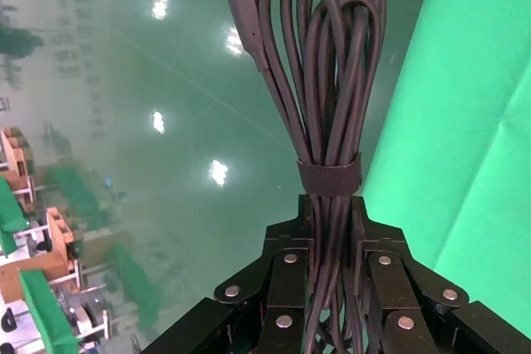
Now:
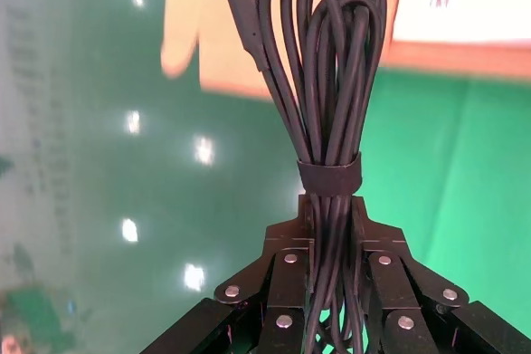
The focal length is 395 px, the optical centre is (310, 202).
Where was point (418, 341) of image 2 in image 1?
on the gripper
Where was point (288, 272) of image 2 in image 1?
on the gripper
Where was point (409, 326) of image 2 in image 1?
on the gripper
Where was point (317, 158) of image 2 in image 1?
on the gripper
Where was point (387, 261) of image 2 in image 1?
on the gripper
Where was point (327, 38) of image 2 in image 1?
moved
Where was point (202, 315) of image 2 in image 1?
on the gripper
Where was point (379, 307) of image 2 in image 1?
on the gripper
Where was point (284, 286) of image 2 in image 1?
on the gripper
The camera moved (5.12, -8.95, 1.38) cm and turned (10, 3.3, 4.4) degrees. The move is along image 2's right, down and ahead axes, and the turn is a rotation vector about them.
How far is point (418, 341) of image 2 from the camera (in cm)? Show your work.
In image 1: it moves with the camera, so can't triangulate
Depth ≈ 8.8 cm
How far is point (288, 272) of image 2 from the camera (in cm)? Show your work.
In image 1: it moves with the camera, so can't triangulate
Depth ≈ 11.6 cm
